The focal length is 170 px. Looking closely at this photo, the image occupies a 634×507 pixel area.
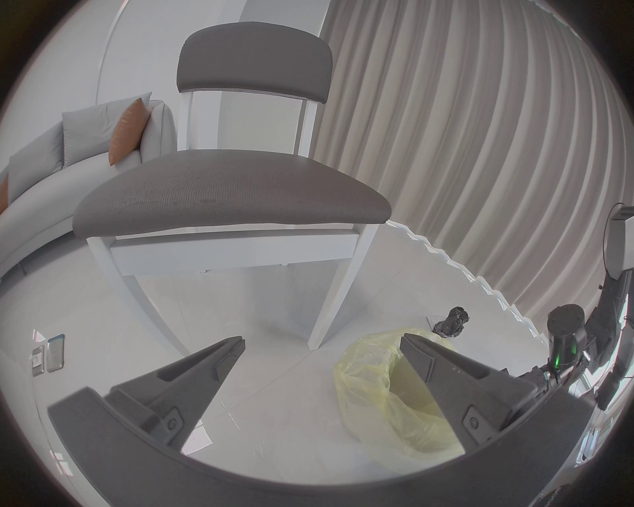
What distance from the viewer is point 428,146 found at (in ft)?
3.233

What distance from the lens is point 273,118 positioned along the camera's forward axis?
1.490 metres

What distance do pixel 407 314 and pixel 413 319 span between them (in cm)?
3.2

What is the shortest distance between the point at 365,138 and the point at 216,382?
1.750 meters

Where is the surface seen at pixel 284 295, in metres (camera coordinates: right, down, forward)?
(-0.118, 0.147, 0.600)

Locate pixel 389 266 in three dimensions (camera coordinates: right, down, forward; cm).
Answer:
(39.6, 6.4, 88.7)

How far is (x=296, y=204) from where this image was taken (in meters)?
0.152

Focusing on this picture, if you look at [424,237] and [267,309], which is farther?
[424,237]

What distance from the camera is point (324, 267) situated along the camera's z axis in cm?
76.6

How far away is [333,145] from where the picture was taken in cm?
153.7

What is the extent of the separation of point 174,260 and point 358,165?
163.2cm

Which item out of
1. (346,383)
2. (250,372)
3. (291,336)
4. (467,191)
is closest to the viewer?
(346,383)

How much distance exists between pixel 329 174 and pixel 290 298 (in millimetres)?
450

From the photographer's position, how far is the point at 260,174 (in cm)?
19.4

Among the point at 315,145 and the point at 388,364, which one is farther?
the point at 315,145

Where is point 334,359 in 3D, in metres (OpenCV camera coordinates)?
(0.052, 0.308, 0.452)

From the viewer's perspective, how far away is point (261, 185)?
0.160 m

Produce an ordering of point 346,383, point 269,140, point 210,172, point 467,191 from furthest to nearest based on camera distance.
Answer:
1. point 269,140
2. point 467,191
3. point 346,383
4. point 210,172

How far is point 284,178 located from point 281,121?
1972 millimetres

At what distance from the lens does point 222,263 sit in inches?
7.01

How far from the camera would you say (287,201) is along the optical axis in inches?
5.87

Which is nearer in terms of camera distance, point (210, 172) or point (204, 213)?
point (204, 213)

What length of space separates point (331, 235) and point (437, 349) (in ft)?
0.561
